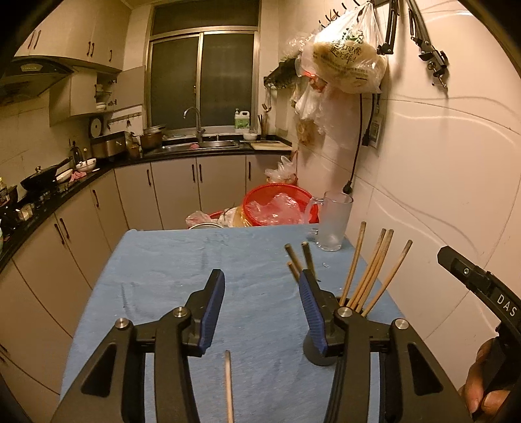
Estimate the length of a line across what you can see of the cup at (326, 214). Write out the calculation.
True size ≈ 15.6 cm
Edge pixels: (318, 246), (333, 191)
Apparent size = √((333 - 318)² + (246 - 191)²) = 57 px
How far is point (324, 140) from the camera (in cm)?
88.8
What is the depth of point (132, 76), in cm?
125.8
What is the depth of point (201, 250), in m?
0.504
